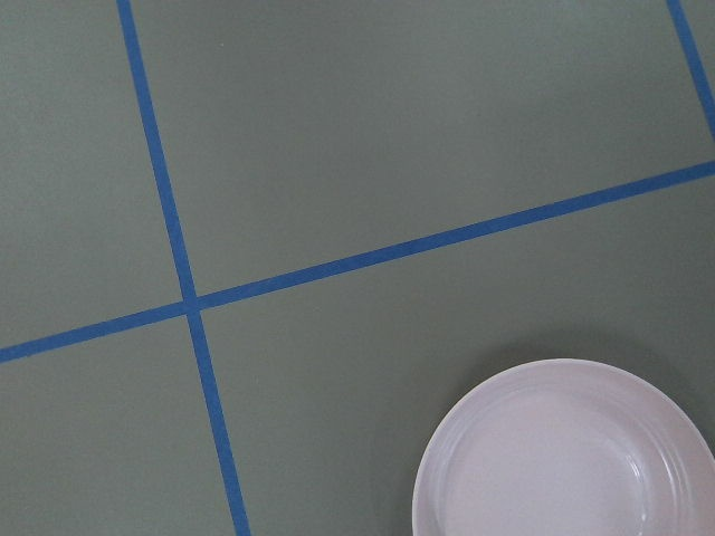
Less than 60 cm between the lens and the surface at column 601, row 259? Answer yes or no.
=> Yes
Less than 30 cm between the lens and the surface at column 31, row 465? Answer yes or no.
=> No
Less than 60 cm between the lens and the surface at column 299, row 313? Answer yes or no.
=> Yes
